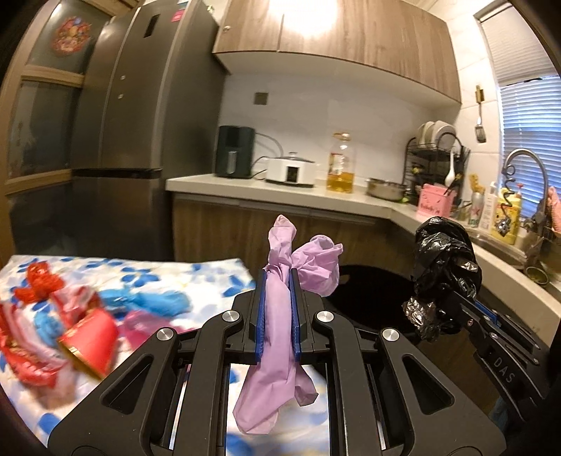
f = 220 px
- Is the spot at x=222, y=319 in front of the spot at x=336, y=175, as seen from the camera? Write 1 for yes and 0 for no.
- 1
- Distance from camera to the spot at x=143, y=265 minus distance to the spot at x=122, y=337: what is it (cm)? Reply in plain English.
- Roughly 23.0 cm farther from the camera.
- I want to know how far the spot at x=201, y=250 is from the camera. In cm, please. Reply in plain English.
- It's about 94.8 cm away.
- Give me the range from the camera to the spot at x=140, y=97. In cm, please. Reply in plain English.
- Approximately 64.9 cm.
- Depth to the spot at x=157, y=242, please. In cm, please. Reply in plain English.
- It's about 85.2 cm away.
- How far off is the spot at x=122, y=337 from the spot at x=157, y=242 (cm)? Reply in plain English.
- About 71.5 cm, straight-line.
- how far apart the spot at x=222, y=319 and the spot at x=336, y=175
In cm, please. Reply in plain English.
- Best guess: 115.2 cm.
